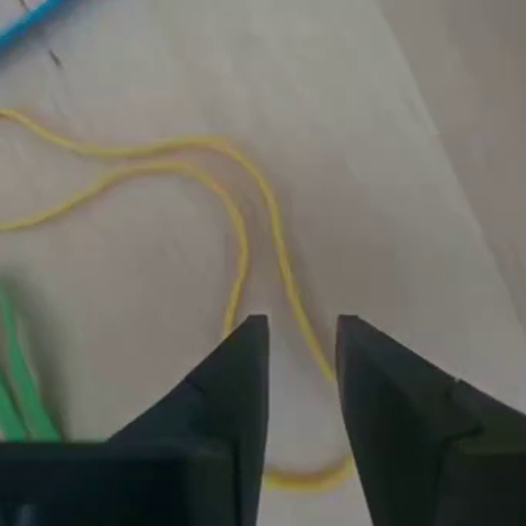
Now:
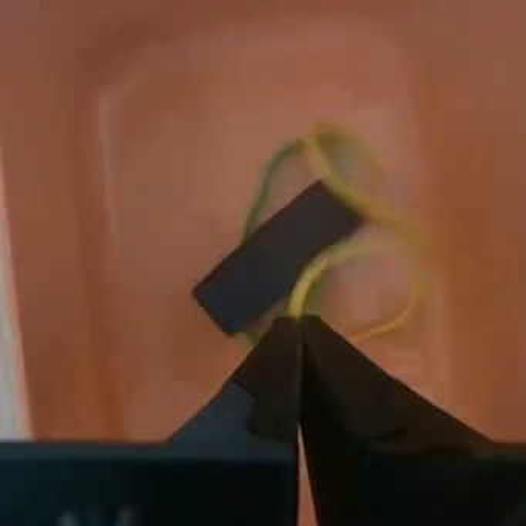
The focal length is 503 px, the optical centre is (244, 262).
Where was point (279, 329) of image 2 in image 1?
on the gripper
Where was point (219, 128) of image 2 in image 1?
out of view
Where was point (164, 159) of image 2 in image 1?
out of view
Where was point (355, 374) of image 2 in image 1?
on the gripper
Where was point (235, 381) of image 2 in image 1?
on the gripper
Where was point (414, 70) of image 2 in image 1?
out of view
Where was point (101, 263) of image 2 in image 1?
out of view
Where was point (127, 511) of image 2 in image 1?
on the gripper
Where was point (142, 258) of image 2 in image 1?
out of view
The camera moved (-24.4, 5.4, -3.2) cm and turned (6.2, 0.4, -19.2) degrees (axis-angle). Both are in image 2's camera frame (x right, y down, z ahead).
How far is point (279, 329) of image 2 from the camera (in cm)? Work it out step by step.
Match in image 1: it moves with the camera, so can't triangulate
Estimated depth: about 10.0 cm
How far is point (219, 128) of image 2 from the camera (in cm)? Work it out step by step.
Match in image 1: out of view, so can't triangulate
Estimated depth: about 17.4 cm
